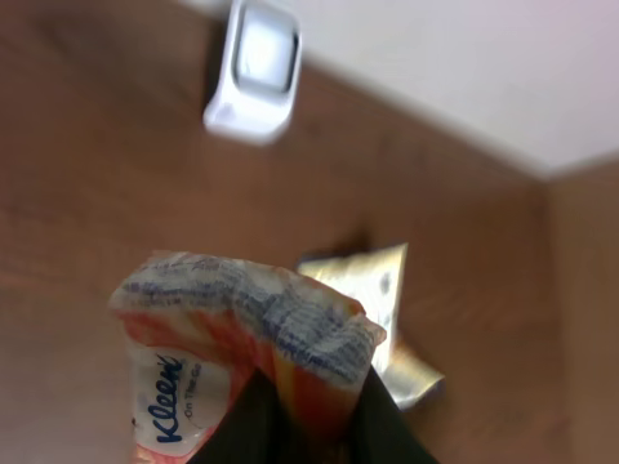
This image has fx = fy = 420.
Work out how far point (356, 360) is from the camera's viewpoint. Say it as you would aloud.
Eight centimetres.
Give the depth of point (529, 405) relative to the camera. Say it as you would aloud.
Seventy-eight centimetres.
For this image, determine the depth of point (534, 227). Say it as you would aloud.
Ninety centimetres.
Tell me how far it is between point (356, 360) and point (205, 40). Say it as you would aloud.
Forty-nine centimetres.
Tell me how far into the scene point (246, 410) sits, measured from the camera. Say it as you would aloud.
Seven centimetres.
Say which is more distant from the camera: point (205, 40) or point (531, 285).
Point (531, 285).
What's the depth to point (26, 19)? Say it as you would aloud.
Thirty-eight centimetres.
